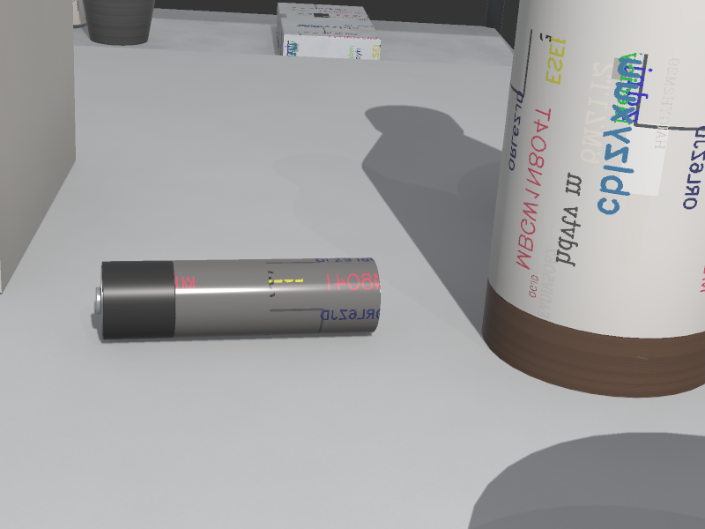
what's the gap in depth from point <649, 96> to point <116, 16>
By about 98.2 cm.
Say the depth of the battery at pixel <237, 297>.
Somewhere near 28.2 cm.
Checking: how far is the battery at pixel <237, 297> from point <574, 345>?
7.8 cm
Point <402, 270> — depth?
Close to 33.9 cm.
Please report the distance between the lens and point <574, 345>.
Maybe 27.4 cm.
